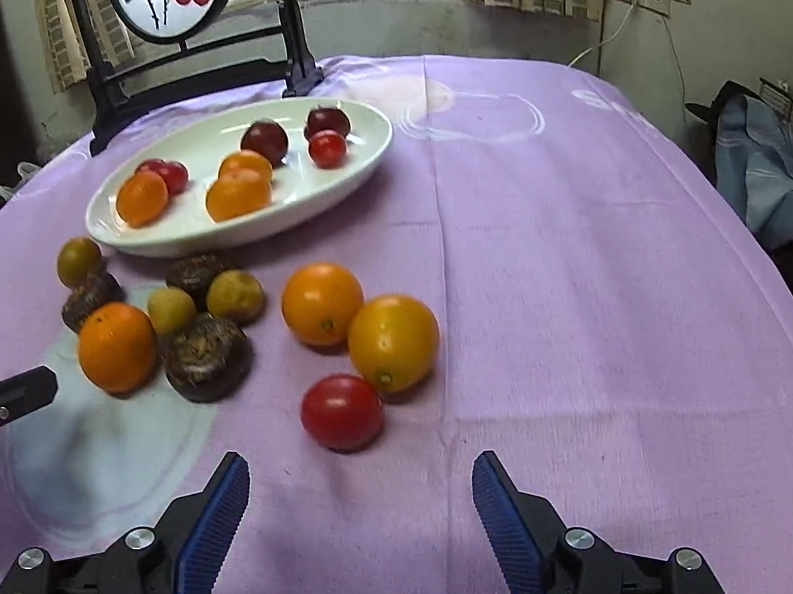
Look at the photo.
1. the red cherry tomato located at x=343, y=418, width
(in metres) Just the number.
0.029
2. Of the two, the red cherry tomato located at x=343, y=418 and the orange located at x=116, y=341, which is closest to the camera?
red cherry tomato
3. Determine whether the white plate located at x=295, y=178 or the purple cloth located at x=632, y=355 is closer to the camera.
purple cloth
